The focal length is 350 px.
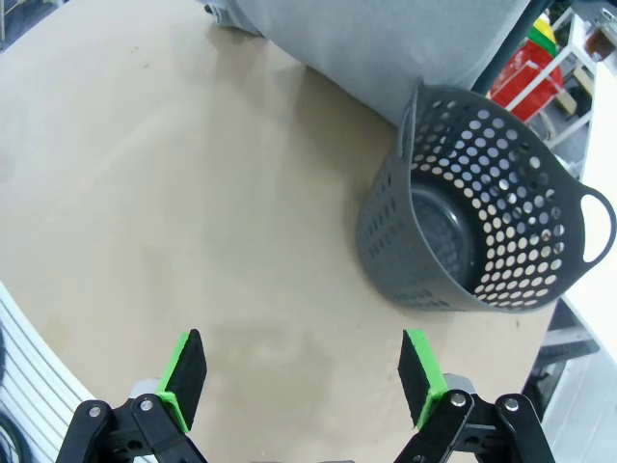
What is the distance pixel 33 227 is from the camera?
0.392m

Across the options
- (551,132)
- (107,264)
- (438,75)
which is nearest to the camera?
(438,75)

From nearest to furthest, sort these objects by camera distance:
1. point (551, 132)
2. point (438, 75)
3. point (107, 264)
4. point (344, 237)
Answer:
point (438, 75) < point (107, 264) < point (344, 237) < point (551, 132)

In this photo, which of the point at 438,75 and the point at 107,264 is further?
the point at 107,264

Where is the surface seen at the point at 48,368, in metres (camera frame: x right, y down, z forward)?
(-0.343, 0.170, 0.347)

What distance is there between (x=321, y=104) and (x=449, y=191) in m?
0.247

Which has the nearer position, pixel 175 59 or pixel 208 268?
pixel 208 268

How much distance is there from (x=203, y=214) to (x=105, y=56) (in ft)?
1.228

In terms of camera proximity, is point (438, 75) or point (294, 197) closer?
point (438, 75)

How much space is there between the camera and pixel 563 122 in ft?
6.689

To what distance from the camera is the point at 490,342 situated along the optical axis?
48.5 cm

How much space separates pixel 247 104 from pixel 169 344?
0.369 meters

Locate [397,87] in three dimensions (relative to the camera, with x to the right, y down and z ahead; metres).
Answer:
(0.107, -0.184, 0.387)

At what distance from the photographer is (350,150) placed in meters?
0.528

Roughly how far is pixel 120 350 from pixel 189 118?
0.346 m

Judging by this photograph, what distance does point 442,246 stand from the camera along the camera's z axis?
0.505 meters

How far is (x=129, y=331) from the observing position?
1.278 ft

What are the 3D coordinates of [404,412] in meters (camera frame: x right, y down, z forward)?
(0.131, 0.238, 0.431)

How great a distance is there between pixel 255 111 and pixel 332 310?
0.318 metres

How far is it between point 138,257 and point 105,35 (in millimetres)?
455

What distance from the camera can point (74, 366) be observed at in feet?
1.177

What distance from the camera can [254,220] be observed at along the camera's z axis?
18.31 inches

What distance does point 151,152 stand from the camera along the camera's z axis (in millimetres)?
461
